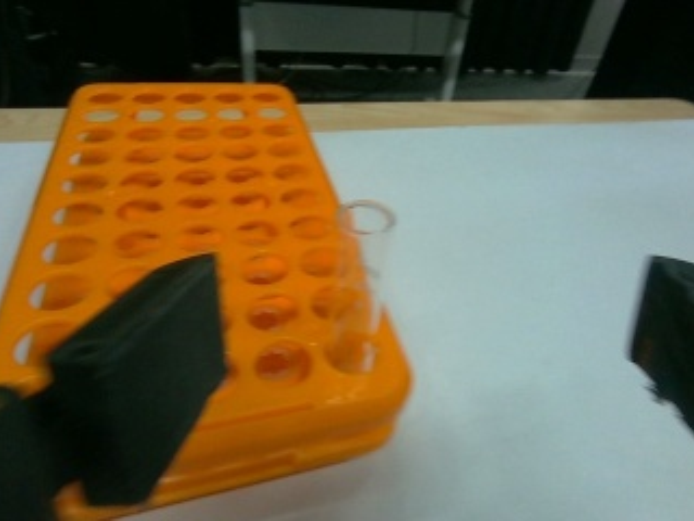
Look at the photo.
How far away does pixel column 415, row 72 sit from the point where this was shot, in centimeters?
Approximately 221.7 cm.
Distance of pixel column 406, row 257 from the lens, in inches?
Looks like 10.6 in.
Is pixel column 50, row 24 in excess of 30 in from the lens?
Yes.
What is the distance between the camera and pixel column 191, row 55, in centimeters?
Somewhere near 150.2 cm.
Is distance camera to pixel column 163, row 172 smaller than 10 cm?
No.
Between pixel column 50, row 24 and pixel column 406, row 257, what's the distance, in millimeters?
About 1843 mm, straight-line.
